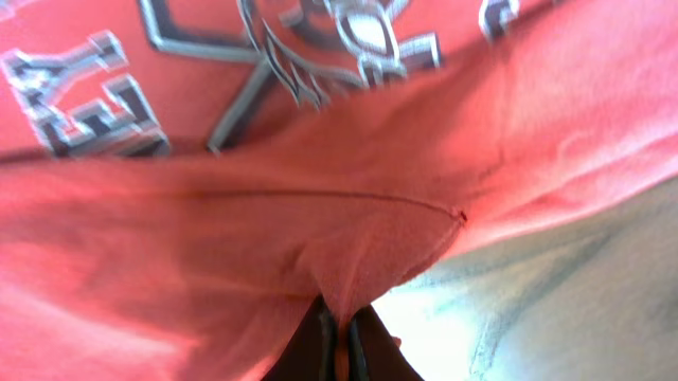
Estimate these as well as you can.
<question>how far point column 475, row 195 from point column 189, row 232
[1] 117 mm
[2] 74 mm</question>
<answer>1</answer>
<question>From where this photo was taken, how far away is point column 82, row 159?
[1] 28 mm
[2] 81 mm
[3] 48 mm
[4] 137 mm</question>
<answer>4</answer>
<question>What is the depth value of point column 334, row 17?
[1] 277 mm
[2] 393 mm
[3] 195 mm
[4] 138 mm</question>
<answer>4</answer>
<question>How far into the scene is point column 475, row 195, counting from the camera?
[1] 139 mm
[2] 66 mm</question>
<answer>1</answer>
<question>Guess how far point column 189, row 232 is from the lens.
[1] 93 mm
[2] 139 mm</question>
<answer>2</answer>
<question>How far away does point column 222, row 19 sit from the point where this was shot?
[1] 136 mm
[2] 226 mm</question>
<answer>1</answer>
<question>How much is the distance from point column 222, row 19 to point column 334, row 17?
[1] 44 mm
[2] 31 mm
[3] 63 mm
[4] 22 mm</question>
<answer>1</answer>
